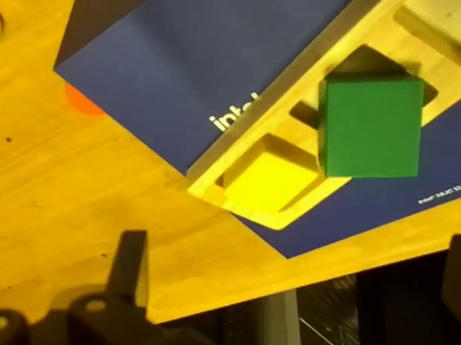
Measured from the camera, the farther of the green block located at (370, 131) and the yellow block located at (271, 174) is the yellow block.
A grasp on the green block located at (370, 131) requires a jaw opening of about 3 centimeters.
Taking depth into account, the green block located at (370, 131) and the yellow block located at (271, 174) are 5 centimeters apart.
